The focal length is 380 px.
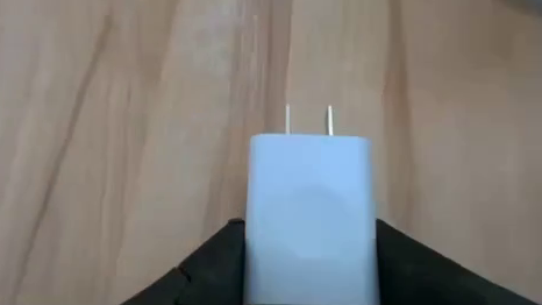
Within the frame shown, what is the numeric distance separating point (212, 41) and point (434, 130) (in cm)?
8.8

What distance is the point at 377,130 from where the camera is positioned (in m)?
0.133

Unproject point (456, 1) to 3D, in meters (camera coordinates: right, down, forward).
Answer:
(0.079, -0.064, 0.164)

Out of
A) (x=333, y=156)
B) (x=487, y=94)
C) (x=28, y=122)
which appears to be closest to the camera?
(x=333, y=156)

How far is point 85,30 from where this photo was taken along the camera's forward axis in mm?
139

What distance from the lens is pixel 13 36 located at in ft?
0.442

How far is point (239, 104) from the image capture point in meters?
0.132

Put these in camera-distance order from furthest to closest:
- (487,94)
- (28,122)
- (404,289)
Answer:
1. (487,94)
2. (28,122)
3. (404,289)

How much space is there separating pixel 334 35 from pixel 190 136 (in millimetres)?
70

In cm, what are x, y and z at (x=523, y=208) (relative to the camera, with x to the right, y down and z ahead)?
(8.5, 1.9, 12.5)

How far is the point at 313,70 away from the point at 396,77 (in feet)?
0.104

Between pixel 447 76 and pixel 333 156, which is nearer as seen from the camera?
pixel 333 156

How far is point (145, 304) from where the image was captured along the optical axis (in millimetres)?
59

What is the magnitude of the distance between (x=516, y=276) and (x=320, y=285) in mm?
72

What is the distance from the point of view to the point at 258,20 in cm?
14.9

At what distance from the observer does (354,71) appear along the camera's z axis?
143mm

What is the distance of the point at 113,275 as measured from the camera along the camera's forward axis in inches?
4.12

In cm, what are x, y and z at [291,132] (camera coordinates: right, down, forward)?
(0.7, -0.7, 12.9)

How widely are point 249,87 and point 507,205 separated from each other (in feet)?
0.317

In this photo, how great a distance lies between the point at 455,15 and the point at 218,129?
11.2 centimetres

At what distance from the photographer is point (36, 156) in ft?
0.383

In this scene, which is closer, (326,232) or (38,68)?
(326,232)
